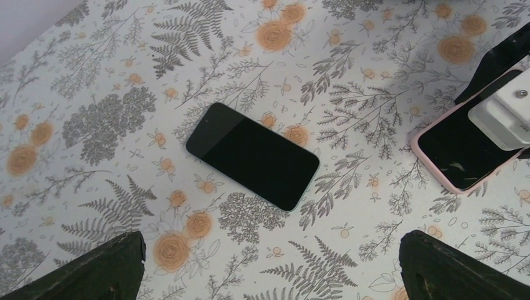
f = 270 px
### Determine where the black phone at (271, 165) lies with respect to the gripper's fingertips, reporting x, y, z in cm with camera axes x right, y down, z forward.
(0.4, -1.6, 20.7)

